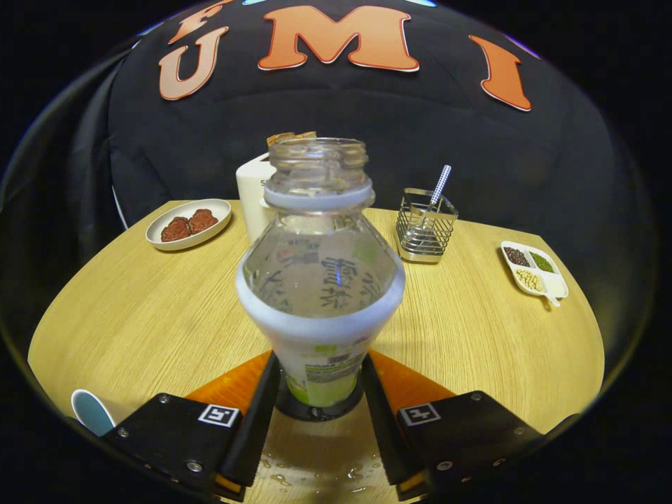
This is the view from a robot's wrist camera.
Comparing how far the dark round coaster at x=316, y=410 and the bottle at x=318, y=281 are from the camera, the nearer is the bottle.
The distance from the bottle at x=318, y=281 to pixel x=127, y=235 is 0.622 metres.
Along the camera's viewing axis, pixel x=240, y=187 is 0.234 metres out.
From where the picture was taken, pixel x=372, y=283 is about 0.072 metres away.
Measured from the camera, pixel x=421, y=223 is 0.337 metres away.
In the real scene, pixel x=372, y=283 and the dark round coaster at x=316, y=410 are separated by 0.142 metres, point to point.
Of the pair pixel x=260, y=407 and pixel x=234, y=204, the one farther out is pixel x=234, y=204.
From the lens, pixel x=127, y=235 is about 0.400 metres away.
